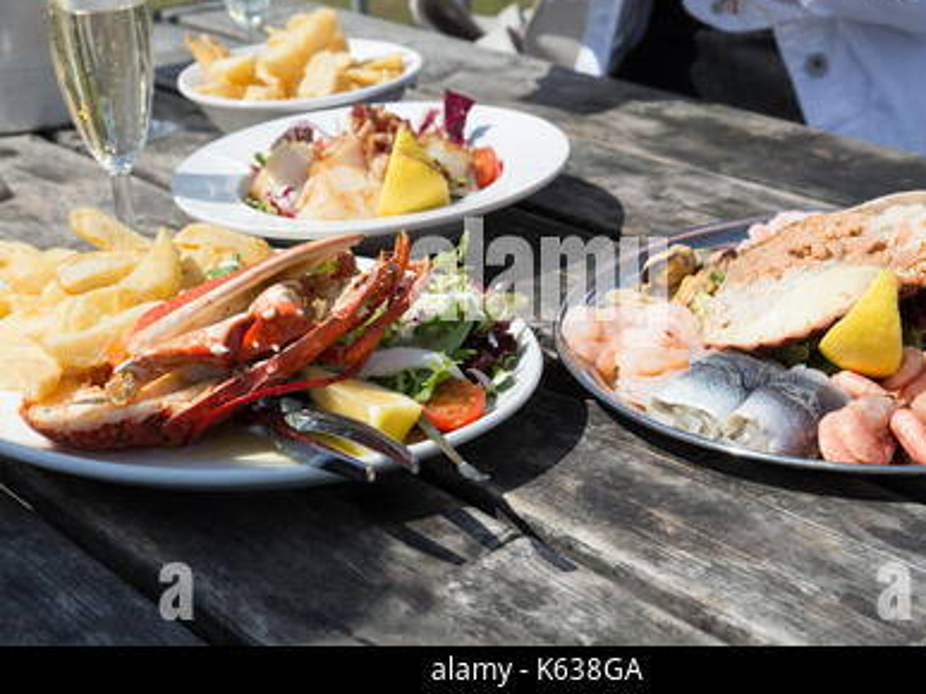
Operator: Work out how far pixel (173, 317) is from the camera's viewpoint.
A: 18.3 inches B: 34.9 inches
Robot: B
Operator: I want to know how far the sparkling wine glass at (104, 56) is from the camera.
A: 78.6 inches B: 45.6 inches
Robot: B
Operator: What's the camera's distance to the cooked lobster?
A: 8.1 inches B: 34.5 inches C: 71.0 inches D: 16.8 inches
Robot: B
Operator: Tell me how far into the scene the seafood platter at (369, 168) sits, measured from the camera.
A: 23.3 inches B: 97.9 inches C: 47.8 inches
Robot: C
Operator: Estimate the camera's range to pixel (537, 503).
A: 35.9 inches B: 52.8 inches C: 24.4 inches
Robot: A
